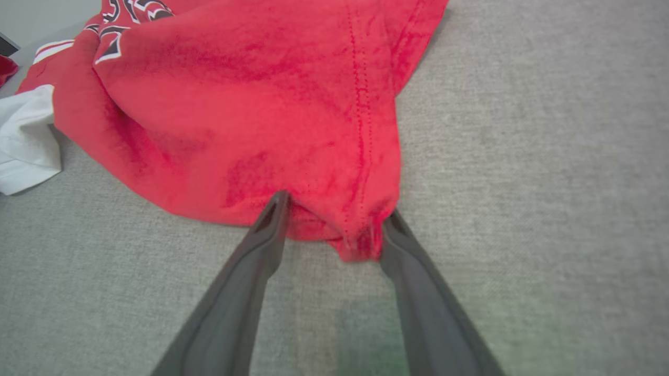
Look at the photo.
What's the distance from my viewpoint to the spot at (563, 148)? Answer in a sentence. Along the camera's viewing axis, the spot at (563, 148) is 9.7 centimeters out.
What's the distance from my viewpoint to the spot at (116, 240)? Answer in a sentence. Along the camera's viewing axis, the spot at (116, 240) is 12.5 centimeters out.
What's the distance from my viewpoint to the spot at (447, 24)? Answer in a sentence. Along the camera's viewing axis, the spot at (447, 24) is 13.7 centimeters out.
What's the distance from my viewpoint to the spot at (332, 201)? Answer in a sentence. Along the camera's viewing axis, the spot at (332, 201) is 10.4 centimeters out.
